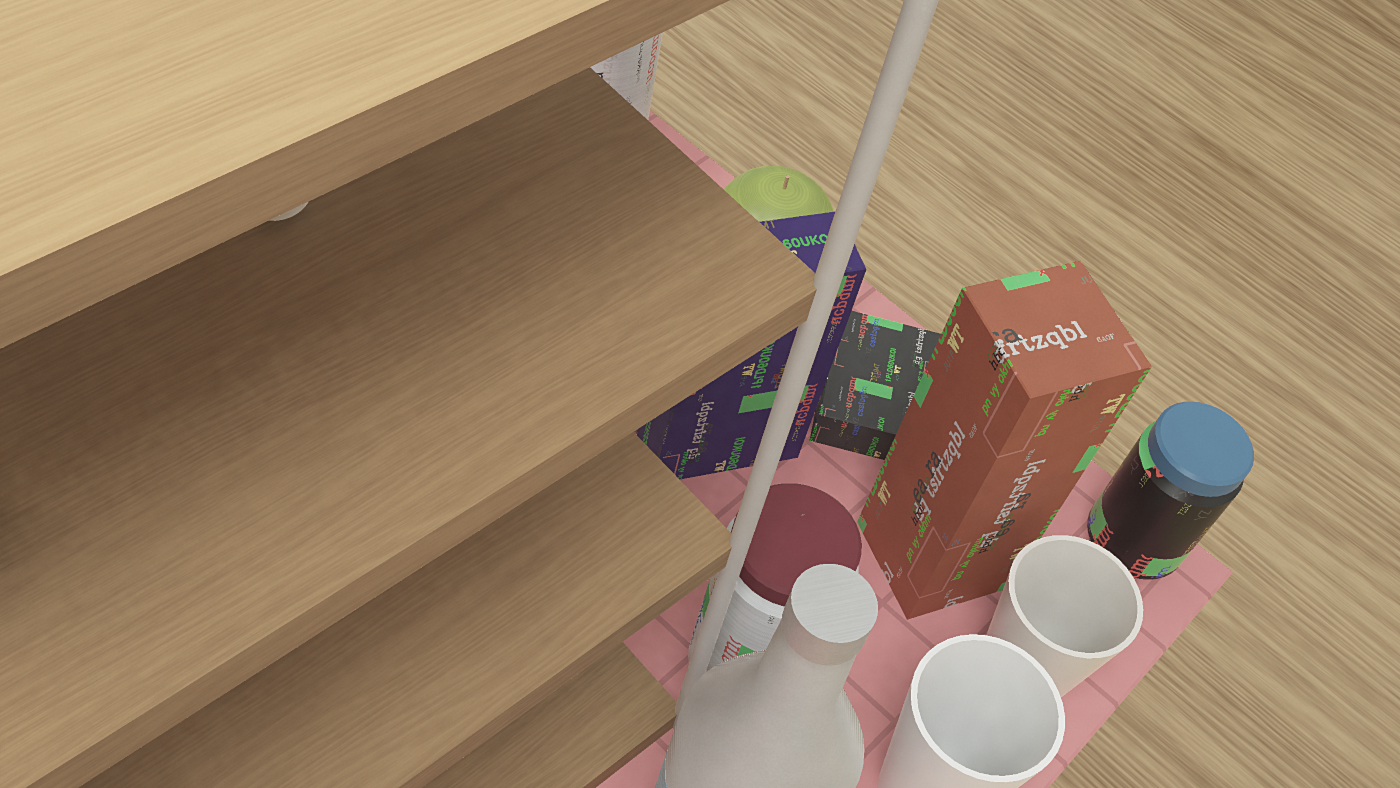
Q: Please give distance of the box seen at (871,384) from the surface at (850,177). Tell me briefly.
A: Around 18.0 inches, point to point.
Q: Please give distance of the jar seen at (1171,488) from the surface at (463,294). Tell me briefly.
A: Around 19.1 inches, point to point.
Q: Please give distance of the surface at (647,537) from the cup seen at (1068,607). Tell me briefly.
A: Around 11.9 inches, point to point.
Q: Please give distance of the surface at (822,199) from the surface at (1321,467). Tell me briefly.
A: Around 47.9 inches, point to point.
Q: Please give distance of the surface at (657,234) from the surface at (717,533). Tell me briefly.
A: Around 7.1 inches, point to point.
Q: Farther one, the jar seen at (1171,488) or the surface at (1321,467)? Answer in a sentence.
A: The surface at (1321,467) is the farther one.
